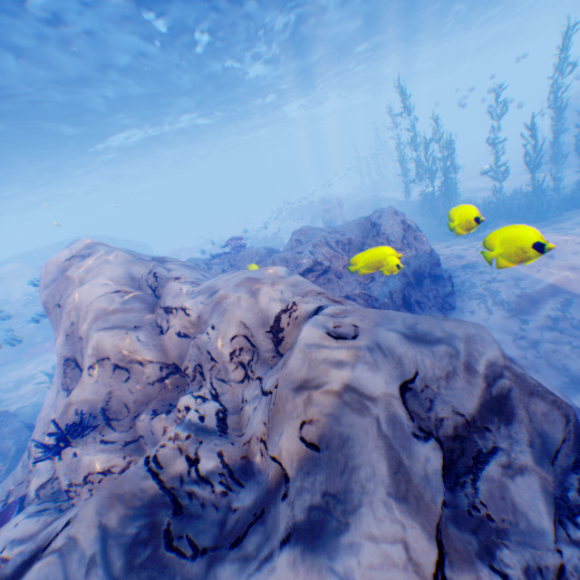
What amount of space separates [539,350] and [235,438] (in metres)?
7.76

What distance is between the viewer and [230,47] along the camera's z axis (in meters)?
16.0

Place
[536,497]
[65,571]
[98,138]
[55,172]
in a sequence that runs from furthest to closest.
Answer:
[55,172], [98,138], [536,497], [65,571]

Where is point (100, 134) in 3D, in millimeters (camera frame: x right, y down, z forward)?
(-14741, -12067, 22516)

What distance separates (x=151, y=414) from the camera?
4281 millimetres

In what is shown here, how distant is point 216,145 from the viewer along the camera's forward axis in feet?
145

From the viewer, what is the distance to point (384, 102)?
62.4 metres

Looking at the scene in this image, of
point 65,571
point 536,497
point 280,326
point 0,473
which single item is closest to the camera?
point 65,571

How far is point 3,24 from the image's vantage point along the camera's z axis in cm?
943

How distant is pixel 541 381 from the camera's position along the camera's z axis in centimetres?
502

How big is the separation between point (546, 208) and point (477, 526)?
1699 cm

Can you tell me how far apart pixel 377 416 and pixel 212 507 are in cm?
166

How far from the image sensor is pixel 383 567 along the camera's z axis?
182cm

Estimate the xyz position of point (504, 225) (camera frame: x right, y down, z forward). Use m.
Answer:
(10.75, -3.25, 14.55)

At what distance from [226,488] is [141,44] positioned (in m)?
17.6

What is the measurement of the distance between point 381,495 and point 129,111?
999 inches

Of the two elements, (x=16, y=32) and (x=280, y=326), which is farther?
(x=16, y=32)

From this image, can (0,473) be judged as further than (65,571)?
Yes

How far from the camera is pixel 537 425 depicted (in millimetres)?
2562

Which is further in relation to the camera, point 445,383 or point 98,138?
point 98,138

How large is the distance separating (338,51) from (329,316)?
88.3 feet

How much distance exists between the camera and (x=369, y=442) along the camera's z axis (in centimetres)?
217

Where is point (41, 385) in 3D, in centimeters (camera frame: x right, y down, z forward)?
(-1163, 447, 1356)
